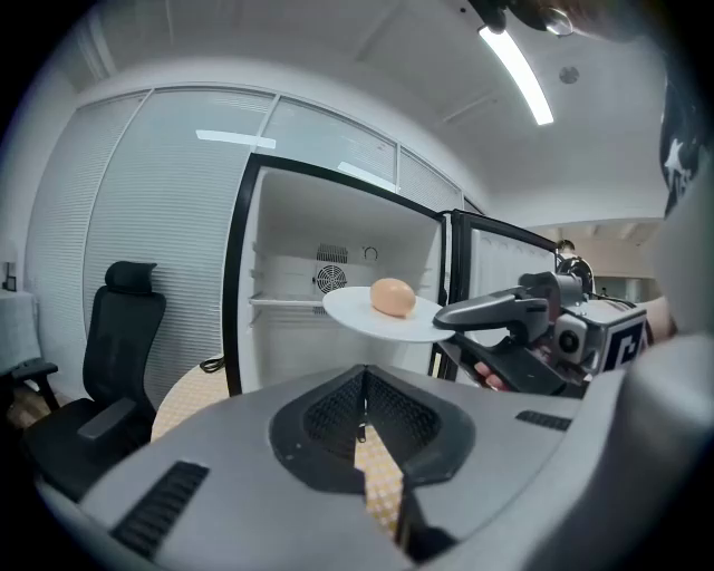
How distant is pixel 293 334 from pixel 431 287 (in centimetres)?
37.0

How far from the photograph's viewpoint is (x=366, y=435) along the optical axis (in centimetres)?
27.2

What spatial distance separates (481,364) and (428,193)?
1826 millimetres

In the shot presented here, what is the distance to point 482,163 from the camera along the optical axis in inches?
87.01

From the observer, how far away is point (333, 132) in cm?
100.1

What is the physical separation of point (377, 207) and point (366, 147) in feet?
4.171

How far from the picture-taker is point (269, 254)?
0.388 metres

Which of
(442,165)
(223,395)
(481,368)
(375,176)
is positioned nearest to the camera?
(481,368)

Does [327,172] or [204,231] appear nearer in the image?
[327,172]

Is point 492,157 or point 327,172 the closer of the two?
point 327,172

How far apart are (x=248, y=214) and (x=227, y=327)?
155 mm

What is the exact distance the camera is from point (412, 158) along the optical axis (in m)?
1.399

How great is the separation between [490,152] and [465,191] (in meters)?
1.572

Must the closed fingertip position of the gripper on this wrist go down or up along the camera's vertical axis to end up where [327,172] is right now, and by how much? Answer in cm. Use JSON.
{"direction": "up", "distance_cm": 23.8}

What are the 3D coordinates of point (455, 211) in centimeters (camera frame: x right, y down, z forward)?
(21.3, -16.4, 32.6)

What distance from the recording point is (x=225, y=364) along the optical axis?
187mm

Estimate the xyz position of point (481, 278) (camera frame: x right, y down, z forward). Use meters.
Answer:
(0.274, -0.016, 0.329)

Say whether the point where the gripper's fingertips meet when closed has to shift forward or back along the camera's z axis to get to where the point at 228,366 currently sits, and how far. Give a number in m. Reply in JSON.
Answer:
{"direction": "forward", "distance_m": 0.078}

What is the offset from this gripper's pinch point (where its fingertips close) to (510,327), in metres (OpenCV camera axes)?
(0.132, -0.014, 0.013)

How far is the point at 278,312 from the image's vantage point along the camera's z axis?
0.410 metres

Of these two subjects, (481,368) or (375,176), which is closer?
(481,368)

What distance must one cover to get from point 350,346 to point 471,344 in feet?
1.371

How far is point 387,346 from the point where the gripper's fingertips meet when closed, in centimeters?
41.5

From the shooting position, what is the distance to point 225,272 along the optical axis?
187mm

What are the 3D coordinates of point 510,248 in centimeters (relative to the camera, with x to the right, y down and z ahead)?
(38.1, -9.4, 33.5)

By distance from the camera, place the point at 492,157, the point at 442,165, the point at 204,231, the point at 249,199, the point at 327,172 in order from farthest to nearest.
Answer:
the point at 492,157 > the point at 442,165 > the point at 204,231 > the point at 327,172 > the point at 249,199

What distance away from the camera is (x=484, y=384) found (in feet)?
0.347
